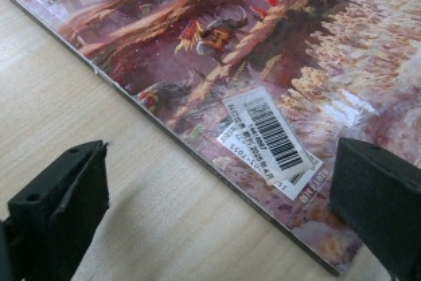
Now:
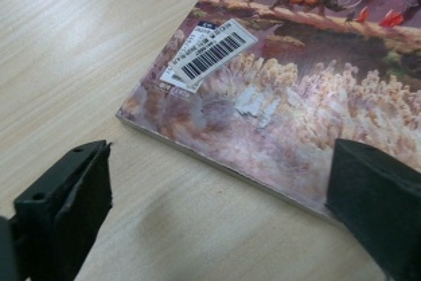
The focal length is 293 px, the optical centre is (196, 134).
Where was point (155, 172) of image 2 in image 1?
out of view
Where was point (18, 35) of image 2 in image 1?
out of view
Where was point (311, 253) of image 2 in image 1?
hidden
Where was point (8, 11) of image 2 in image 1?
out of view
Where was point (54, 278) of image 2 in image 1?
on the gripper
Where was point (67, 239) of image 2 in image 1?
on the gripper
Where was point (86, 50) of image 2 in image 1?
out of view
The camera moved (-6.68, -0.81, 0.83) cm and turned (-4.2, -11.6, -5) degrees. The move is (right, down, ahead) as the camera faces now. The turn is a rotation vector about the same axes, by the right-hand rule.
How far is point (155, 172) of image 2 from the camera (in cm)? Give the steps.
In image 1: out of view, so can't triangulate
Estimated depth ≈ 12.4 cm
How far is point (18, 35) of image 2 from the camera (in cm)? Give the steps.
In image 1: out of view, so can't triangulate
Estimated depth ≈ 18.0 cm
